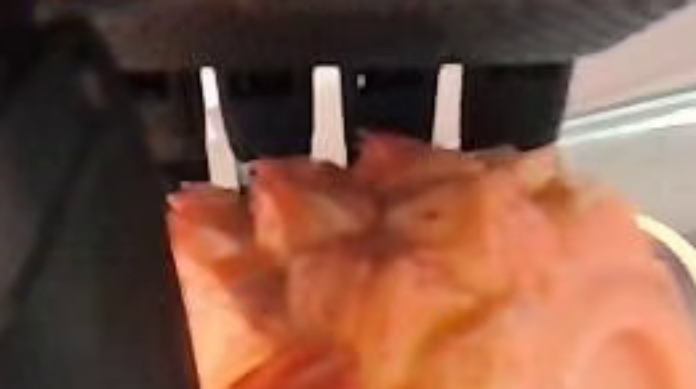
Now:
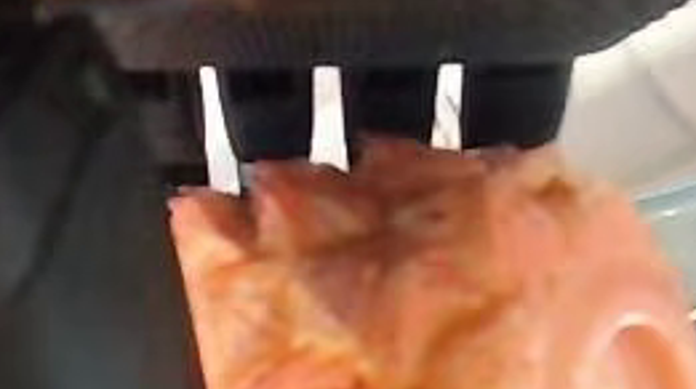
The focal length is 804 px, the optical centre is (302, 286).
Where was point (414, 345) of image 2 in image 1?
moved
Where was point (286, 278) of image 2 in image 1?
moved
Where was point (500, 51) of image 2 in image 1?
on the gripper
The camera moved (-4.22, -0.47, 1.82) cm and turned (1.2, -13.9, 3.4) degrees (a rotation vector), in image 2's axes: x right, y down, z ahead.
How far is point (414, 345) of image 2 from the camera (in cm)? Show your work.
Same point in image 1: it moved, so can't triangulate
Depth by eye ≈ 8.7 cm
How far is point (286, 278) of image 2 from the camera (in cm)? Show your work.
Same point in image 1: it moved, so can't triangulate
Depth by eye ≈ 9.7 cm
